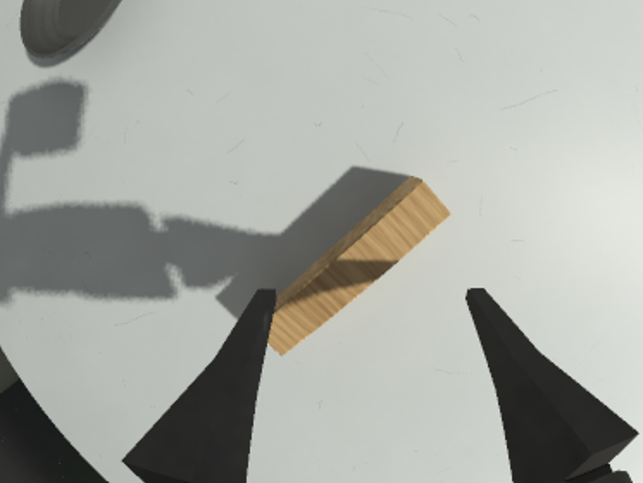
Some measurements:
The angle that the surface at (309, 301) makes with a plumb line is 90 deg.
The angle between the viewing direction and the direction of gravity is 15 deg.
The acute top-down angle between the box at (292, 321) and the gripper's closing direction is 44 deg.
